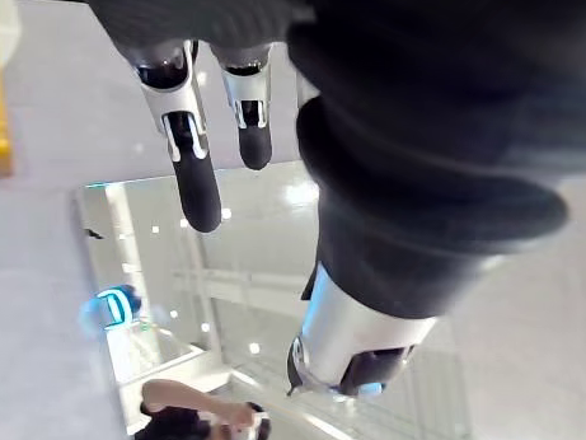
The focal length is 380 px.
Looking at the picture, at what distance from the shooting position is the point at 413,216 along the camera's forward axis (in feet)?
0.241

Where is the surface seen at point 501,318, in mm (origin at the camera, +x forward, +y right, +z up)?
(988, 534, -255)

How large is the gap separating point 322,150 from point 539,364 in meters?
1.225

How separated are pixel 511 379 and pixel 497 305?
0.213 meters

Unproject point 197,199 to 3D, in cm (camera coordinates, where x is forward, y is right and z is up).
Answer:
(15.9, -4.0, 0.8)

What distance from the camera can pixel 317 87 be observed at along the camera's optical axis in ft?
0.220

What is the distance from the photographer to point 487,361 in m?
0.997

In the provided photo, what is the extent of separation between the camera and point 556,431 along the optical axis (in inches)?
41.95

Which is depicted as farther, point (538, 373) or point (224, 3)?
point (538, 373)

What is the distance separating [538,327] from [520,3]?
1.192m

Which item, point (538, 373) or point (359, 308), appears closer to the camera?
point (359, 308)

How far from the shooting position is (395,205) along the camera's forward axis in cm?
7.4

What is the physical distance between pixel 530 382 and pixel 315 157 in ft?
4.035

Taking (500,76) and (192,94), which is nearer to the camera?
(500,76)

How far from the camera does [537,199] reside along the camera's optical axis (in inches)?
2.75

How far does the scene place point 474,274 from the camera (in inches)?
3.35

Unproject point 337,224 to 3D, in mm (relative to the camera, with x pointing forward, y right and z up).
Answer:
(88, 10, -1)

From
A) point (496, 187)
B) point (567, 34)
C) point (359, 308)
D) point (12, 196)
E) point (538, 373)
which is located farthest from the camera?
point (538, 373)

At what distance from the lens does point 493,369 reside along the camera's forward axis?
39.49 inches

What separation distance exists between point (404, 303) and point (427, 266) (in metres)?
0.018

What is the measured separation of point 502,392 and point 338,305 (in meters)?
1.132

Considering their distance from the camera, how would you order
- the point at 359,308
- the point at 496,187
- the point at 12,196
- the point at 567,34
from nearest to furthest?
the point at 567,34 → the point at 496,187 → the point at 359,308 → the point at 12,196

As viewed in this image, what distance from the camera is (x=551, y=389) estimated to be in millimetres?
1048
